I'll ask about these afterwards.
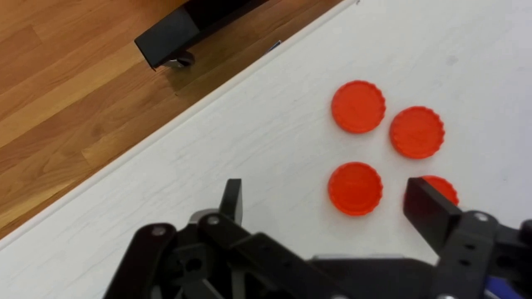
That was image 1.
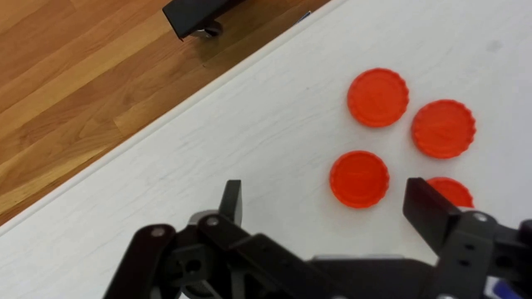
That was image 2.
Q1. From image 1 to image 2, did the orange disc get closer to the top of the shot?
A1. no

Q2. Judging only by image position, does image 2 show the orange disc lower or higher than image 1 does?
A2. lower

